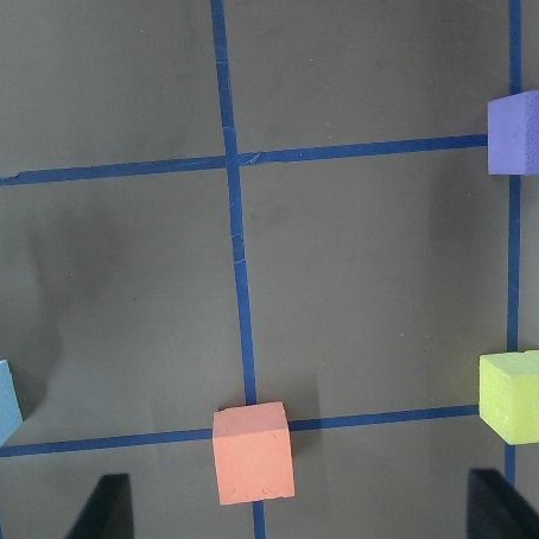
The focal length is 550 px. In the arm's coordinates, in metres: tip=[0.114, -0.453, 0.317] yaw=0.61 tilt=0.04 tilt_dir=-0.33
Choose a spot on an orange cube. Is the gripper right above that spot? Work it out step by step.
Orange cube: at (253, 450)
Going straight down, the gripper lands at: (260, 304)
Gap right in the image ≈ -0.010 m
Gap up in the image ≈ -0.109 m
Image right, in the arm's axes = (cos(yaw), sin(yaw)) = (cos(0.61), sin(0.61)) = (0.820, 0.573)
Image up, in the arm's axes = (-sin(yaw), cos(yaw)) = (-0.573, 0.820)
Move = gap right × image right + gap up × image up = -0.010 × (0.820, 0.573) + (-0.109) × (-0.573, 0.820) = (0.054, -0.095) m
Goal = tip + move = (0.114, -0.453) + (0.054, -0.095) = (0.168, -0.548) m
Length of the move = √(0.054² + (-0.095)²) = 0.109 m
Lined up (within 0.02 m)? 0.109 ≥ 0.02, so no
